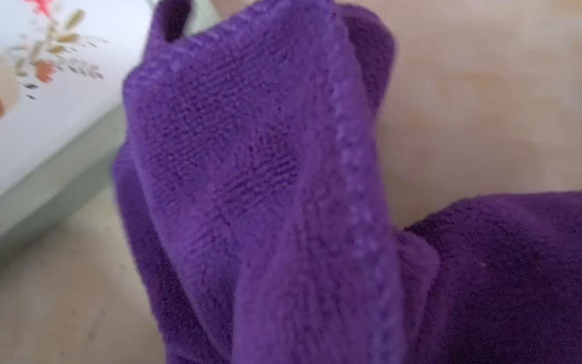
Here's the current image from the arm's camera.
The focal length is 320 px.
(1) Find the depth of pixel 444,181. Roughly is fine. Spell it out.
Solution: Thirteen centimetres
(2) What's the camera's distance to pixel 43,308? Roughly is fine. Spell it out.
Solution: Fifteen centimetres
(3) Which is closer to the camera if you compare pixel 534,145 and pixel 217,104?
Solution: Pixel 217,104
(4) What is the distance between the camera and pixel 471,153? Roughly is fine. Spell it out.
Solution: Thirteen centimetres
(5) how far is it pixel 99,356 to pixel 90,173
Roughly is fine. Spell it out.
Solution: Eight centimetres
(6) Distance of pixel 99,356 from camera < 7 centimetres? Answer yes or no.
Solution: No
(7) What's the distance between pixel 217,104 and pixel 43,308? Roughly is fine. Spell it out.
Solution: Fourteen centimetres
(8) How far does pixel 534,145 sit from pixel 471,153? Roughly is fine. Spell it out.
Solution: Two centimetres
